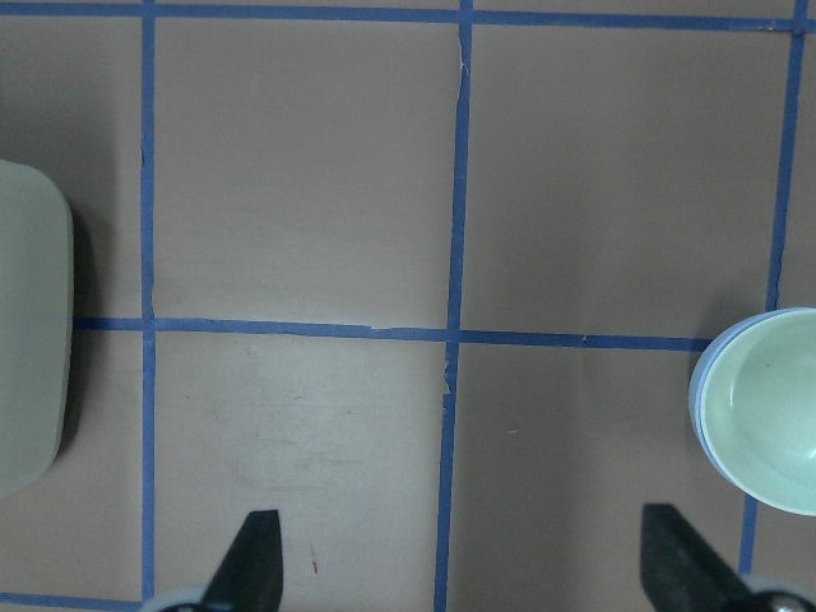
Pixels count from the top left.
To grab the stacked bowls at (772, 427), do I steer left or right? Tell me briefly.

Looks like right.

Tell me the along-axis distance from the gripper's tips to the stacked bowls at (772, 427). No need to be exact. Tell me briefly.

Something like 28 centimeters.

